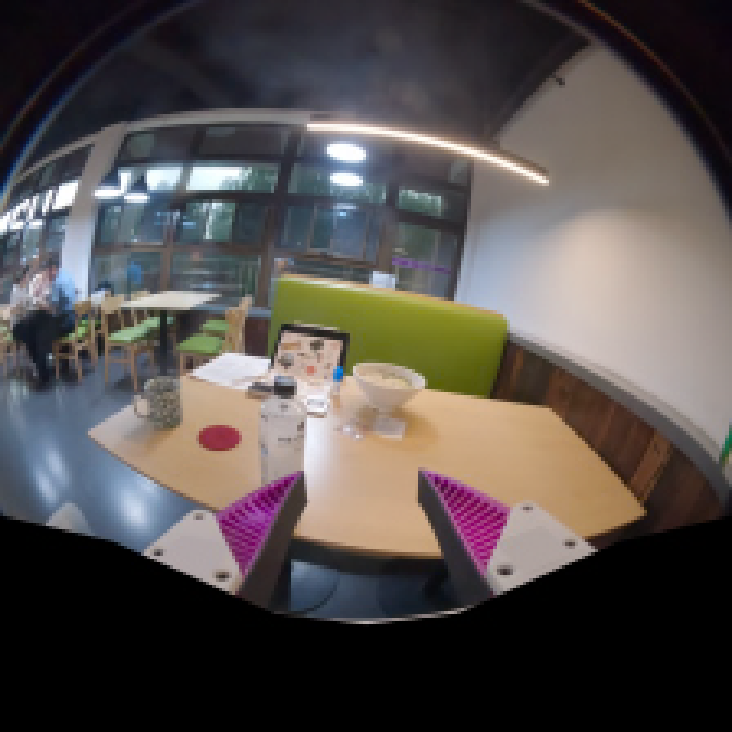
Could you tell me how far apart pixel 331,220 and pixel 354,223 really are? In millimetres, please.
The distance is about 258 mm.
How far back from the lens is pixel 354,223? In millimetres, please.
Around 2905 mm.
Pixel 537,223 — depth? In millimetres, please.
1461 mm, roughly.
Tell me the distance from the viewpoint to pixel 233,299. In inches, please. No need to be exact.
119 in or so.
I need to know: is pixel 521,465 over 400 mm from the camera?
Yep.
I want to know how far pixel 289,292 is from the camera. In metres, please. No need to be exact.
1.44 m, roughly.
